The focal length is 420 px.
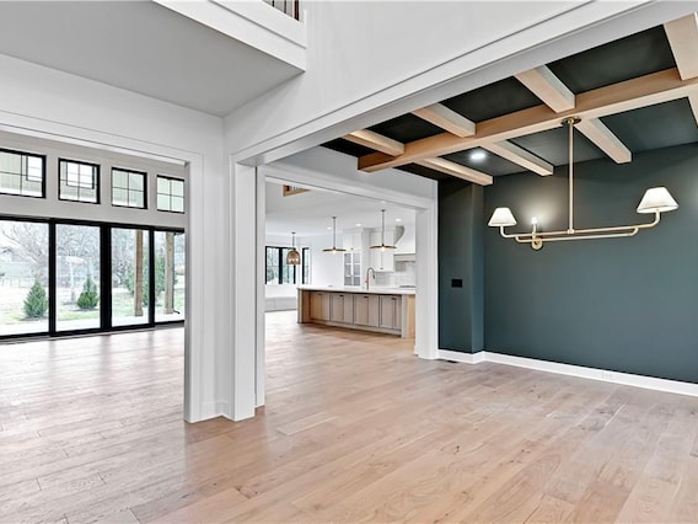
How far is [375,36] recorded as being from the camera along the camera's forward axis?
2506 mm

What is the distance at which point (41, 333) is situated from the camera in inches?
320

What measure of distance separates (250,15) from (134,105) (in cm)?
137

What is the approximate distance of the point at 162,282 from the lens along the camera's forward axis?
9.57m

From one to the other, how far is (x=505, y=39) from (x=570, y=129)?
83.4 inches

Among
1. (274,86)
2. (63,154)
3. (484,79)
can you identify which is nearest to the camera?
(484,79)

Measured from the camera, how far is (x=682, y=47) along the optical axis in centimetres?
237

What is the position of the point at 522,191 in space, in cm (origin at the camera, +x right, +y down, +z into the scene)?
(240, -97, 573)

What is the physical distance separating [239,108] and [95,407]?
10.2ft

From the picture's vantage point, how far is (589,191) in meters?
5.11

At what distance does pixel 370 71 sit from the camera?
2.52 m

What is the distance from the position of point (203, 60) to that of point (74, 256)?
7.10 m

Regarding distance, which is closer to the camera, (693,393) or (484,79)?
(484,79)

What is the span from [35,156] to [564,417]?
9428 millimetres

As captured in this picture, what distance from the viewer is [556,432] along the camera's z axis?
335cm

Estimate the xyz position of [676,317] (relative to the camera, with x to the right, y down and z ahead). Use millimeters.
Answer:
(3529, 603, 4417)

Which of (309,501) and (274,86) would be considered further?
(274,86)

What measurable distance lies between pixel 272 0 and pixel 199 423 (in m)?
3.48

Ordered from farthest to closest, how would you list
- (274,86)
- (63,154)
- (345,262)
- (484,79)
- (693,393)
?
(345,262), (63,154), (693,393), (274,86), (484,79)

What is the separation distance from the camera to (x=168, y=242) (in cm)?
962

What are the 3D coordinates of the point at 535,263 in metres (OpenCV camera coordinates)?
(2.50, 0.03, 5.58)

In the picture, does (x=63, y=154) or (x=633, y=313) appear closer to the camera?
(x=633, y=313)

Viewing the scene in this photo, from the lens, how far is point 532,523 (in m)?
2.16
